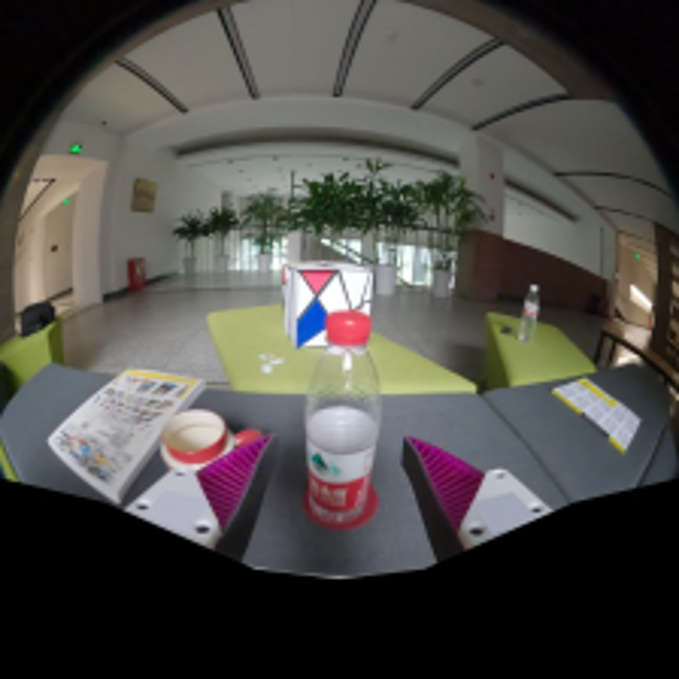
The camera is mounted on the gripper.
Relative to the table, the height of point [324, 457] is 114 mm.
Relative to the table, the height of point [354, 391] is 178 mm.
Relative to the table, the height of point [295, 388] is 0 mm.
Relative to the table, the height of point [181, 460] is 76 mm.
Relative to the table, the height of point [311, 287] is 168 mm.
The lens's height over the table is 278 mm.
